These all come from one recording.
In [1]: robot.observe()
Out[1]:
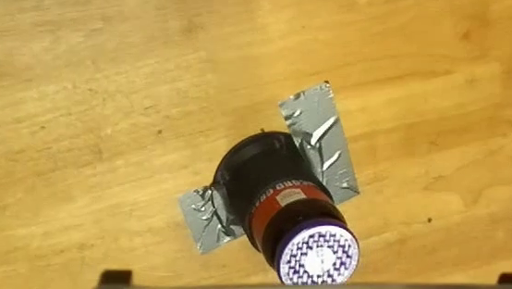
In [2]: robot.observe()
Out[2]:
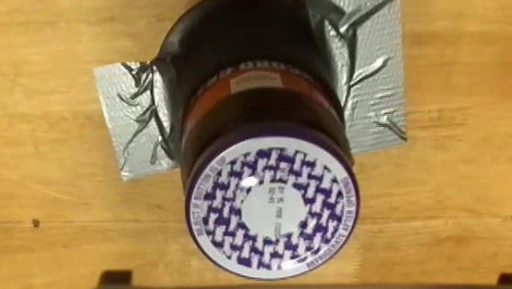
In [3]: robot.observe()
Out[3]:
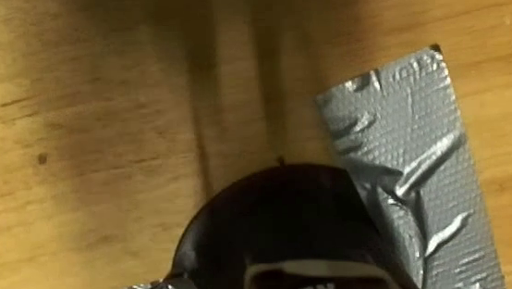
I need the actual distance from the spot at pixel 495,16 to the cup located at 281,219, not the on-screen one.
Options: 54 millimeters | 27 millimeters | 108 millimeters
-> 108 millimeters
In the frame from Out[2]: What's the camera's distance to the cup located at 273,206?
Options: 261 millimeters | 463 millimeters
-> 261 millimeters
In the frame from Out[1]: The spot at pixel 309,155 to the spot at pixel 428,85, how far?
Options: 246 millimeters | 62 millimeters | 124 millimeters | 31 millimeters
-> 124 millimeters
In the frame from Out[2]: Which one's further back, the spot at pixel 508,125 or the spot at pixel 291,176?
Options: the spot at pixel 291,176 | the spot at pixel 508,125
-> the spot at pixel 508,125
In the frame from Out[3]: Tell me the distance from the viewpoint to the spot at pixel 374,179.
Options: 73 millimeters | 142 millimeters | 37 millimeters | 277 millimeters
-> 277 millimeters
